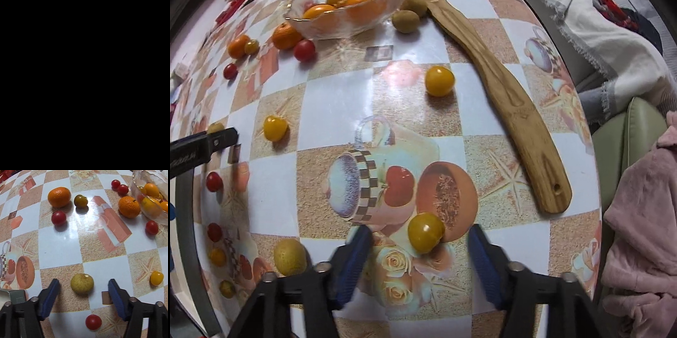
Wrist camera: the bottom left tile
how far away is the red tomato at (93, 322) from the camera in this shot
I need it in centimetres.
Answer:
9.7 cm.
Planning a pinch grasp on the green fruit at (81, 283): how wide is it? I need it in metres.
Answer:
0.027 m.
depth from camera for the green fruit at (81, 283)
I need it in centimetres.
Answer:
10.4 cm.
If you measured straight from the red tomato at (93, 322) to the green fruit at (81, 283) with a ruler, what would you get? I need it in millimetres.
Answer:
53 mm.
